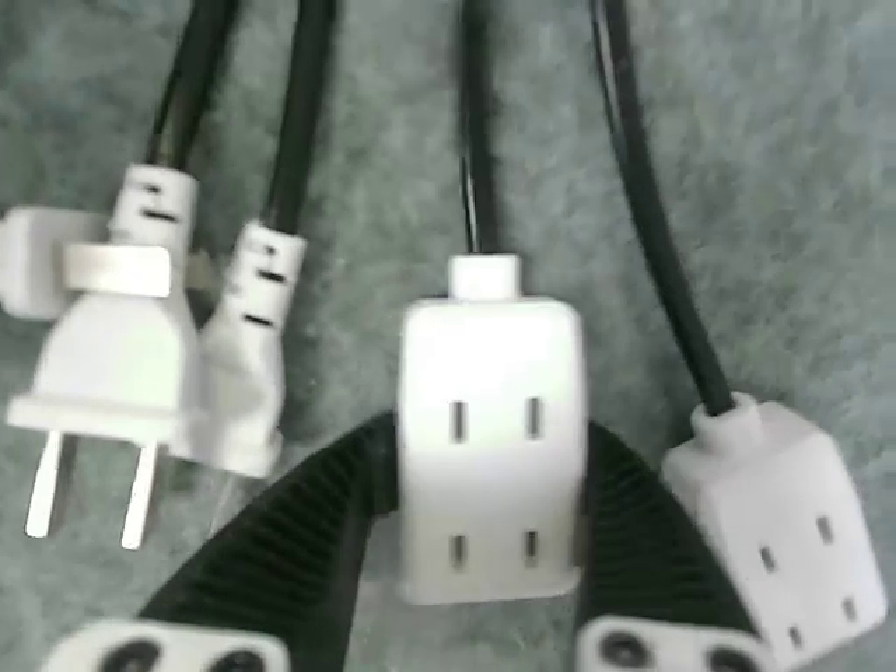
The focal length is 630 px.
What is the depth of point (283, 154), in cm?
9.7
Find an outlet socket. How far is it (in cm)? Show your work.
Location: (490, 364)
Edge pixels: (492, 255), (492, 599)
Apparent size = 599 - 255 = 344 px
Actual size ≈ 5.9 cm
Distance = focal length · actual size / apparent size = 630 · 5.9 / 344 = 10.8 cm
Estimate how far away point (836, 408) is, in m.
0.14
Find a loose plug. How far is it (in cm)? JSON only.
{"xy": [105, 352], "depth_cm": 8.4}
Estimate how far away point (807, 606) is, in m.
0.12
